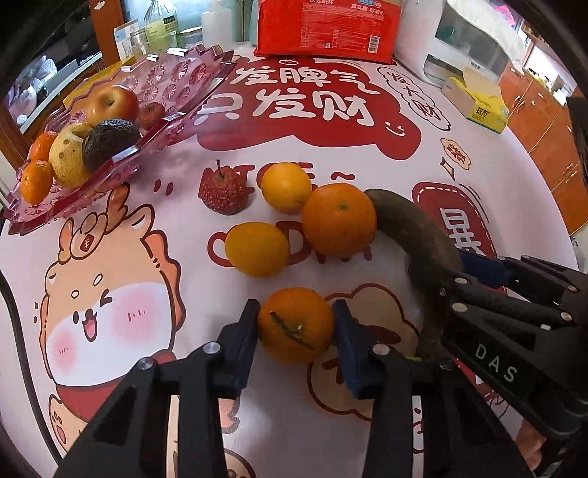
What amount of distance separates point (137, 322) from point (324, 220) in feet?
0.44

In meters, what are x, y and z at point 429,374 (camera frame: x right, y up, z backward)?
(0.051, -0.046, -0.063)

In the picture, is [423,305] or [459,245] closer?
[423,305]

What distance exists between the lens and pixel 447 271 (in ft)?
0.37

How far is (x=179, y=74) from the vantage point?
0.601 ft

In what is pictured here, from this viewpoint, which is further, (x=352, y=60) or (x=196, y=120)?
(x=352, y=60)

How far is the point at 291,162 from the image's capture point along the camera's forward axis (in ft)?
0.58

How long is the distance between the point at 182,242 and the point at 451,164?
28.3 cm

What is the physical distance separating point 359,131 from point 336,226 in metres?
0.15

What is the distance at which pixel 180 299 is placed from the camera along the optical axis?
0.13 m

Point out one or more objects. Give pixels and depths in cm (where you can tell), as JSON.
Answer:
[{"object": "red bumpy fruit", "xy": [222, 191], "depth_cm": 13.3}, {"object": "stem", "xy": [290, 331], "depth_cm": 9.3}, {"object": "red package", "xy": [326, 26]}, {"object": "pink glass tray", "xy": [176, 70]}, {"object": "yellow tissue box", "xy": [477, 99]}, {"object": "white appliance", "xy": [459, 40]}]

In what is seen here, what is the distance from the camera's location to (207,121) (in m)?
0.20

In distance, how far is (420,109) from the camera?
0.25 meters

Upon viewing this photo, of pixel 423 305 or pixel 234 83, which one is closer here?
pixel 423 305

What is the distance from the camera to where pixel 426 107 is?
0.841 feet

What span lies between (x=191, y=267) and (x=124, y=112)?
198mm

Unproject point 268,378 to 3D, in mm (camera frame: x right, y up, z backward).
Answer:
(-14, -73, -112)

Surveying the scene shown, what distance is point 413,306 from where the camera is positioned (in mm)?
134
